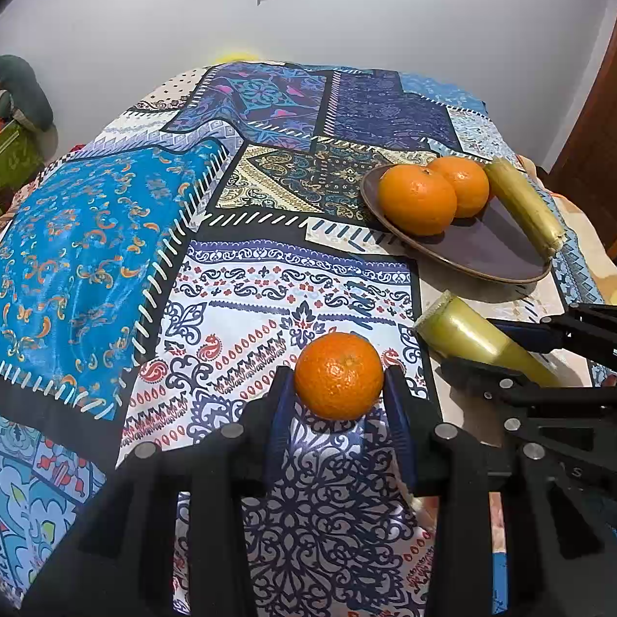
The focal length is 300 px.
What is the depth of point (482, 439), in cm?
14.4
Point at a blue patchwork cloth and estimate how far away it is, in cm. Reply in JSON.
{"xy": [100, 251], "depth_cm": 15.8}
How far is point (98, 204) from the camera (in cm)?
17.0
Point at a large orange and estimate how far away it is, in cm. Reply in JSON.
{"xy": [417, 198], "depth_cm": 20.0}
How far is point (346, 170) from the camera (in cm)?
29.8
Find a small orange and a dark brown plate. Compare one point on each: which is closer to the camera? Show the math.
Small orange: at (338, 372), depth ≈ 10.3 cm
Dark brown plate: at (487, 246), depth ≈ 24.6 cm
Compare the depths: 10.3 < 24.6
Closer to the camera: small orange
